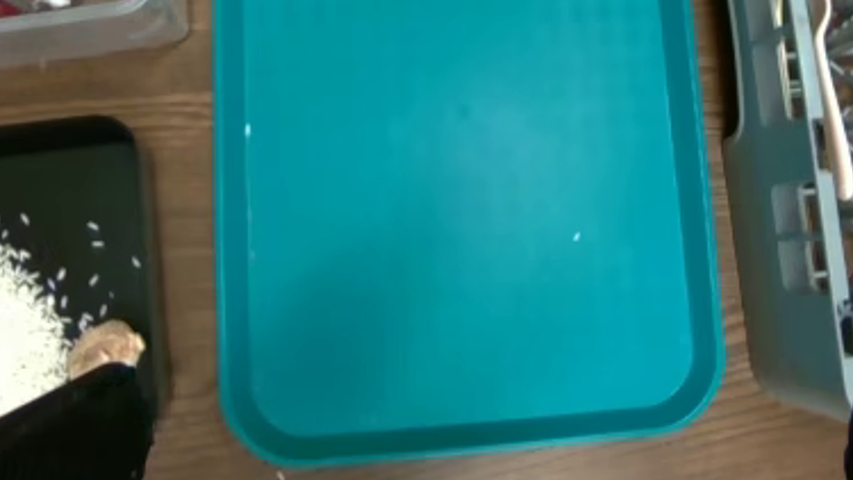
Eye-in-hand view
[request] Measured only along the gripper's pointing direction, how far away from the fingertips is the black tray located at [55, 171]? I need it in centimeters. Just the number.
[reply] 32.0
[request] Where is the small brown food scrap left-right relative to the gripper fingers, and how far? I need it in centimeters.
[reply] left: 22.1
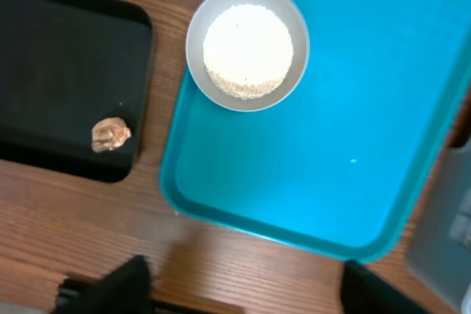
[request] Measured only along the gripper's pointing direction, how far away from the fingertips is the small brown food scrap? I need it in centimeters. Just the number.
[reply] 24.8
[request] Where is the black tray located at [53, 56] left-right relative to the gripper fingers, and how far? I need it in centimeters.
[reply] left: 21.8
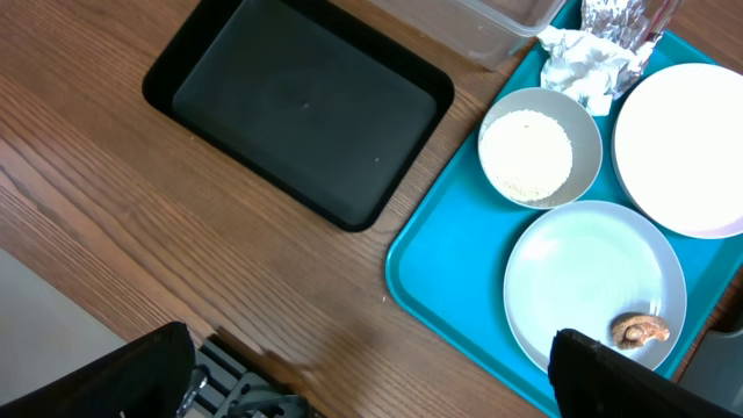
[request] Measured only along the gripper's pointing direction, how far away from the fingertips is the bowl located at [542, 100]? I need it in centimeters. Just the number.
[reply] 32.0
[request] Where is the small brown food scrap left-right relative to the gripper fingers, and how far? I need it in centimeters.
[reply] right: 26.3
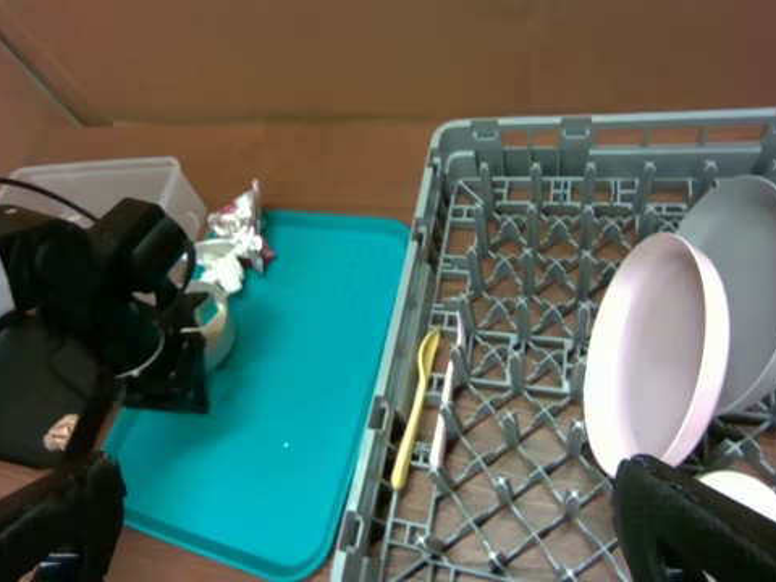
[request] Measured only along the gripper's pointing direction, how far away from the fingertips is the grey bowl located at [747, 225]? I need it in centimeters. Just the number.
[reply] 31.1
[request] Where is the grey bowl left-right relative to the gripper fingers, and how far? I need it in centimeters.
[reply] right: 28.8
